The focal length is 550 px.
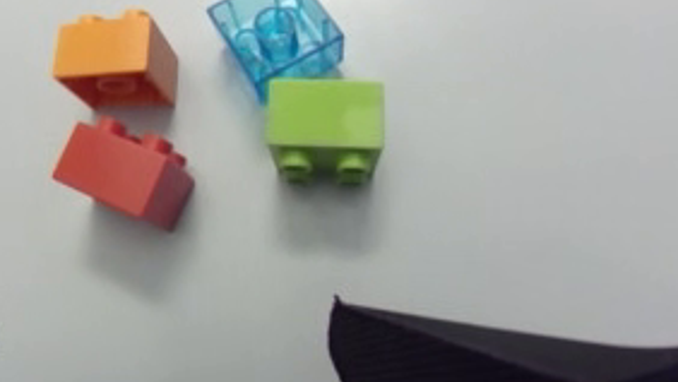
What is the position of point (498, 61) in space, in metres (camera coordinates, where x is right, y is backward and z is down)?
(0.058, -0.184, -0.043)

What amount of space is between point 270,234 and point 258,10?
0.07 metres

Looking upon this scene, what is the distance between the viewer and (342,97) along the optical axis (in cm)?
14.7

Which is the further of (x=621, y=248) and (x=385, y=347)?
(x=621, y=248)

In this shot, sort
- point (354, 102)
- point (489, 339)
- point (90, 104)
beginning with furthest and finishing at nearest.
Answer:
point (90, 104), point (354, 102), point (489, 339)

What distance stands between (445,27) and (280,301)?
109mm

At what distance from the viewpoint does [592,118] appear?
7.12 inches

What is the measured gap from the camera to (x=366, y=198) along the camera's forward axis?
6.83 inches

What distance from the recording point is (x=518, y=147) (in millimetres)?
178

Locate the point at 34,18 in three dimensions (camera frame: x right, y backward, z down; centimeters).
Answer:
(-11.8, -18.5, -7.1)

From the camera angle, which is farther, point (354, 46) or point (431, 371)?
point (354, 46)

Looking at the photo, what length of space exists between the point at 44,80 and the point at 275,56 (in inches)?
3.63

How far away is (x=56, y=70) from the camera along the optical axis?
0.480 ft

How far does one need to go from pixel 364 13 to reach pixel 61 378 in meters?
0.16

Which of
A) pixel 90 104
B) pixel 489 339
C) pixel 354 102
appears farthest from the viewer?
pixel 90 104

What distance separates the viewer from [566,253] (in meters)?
0.17

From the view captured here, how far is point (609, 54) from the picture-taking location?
18.6cm

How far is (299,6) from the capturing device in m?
0.16

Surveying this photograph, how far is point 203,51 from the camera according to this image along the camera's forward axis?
0.18m

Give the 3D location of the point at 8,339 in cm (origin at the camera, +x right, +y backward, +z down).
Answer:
(-11.2, -16.0, 5.5)

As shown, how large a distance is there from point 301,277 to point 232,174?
0.132ft

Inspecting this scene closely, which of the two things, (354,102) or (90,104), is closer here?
(354,102)

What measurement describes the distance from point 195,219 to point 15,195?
0.07 metres
